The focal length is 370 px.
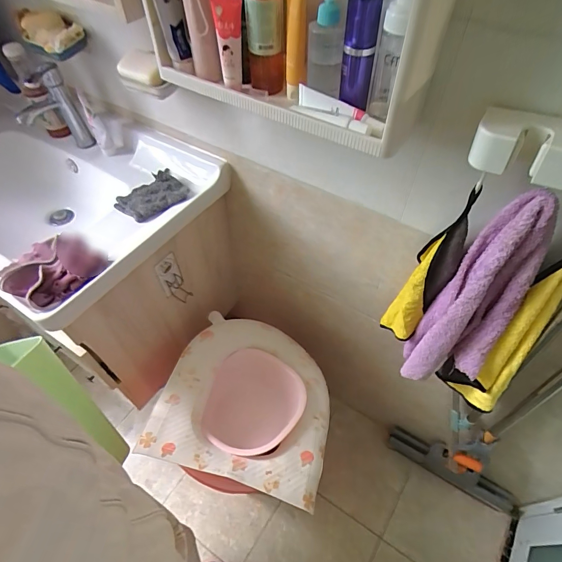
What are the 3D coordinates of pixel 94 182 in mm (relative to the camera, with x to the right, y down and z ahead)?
(-451, -237, 920)

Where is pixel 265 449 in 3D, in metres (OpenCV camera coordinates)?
(-0.032, 0.350, 0.752)

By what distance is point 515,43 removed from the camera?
0.418 metres

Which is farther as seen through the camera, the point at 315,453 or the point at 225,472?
the point at 315,453

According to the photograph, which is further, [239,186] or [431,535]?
[431,535]

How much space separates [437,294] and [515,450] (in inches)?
21.25

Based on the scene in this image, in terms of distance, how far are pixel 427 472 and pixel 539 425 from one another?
447mm

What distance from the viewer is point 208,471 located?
2.277 feet

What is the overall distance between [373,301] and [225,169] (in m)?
0.428

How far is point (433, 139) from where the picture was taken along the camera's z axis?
48.7cm

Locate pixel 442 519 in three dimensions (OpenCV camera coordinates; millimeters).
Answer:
(463, 685, 1025)

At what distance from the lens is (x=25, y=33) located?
786 mm

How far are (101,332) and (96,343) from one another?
0.095ft

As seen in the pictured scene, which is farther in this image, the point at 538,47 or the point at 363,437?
the point at 363,437

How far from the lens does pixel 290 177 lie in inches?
28.85

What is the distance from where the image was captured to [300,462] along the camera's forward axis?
0.758 meters

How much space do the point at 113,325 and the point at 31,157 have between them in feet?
1.832

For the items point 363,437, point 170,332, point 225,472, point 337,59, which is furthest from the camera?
point 363,437

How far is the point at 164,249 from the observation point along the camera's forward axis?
777mm

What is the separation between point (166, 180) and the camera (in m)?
0.836

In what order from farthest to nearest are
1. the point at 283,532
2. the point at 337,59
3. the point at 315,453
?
the point at 283,532 > the point at 315,453 > the point at 337,59

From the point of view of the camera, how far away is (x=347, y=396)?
120.3cm

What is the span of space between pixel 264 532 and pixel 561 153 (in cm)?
112.3
